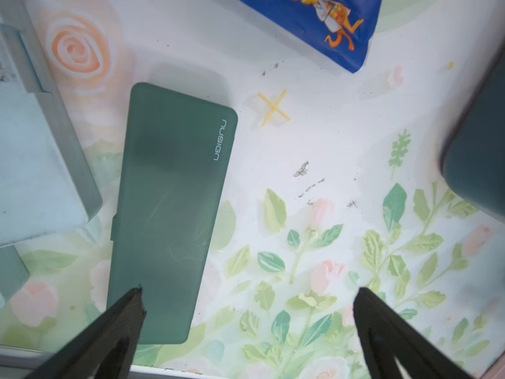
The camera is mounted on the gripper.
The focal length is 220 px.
**Question:** Tell the distance of the fingers tips to the small blue packet @ 330,18.
**Answer:** The separation between the fingertips and the small blue packet @ 330,18 measures 16.7 centimetres.

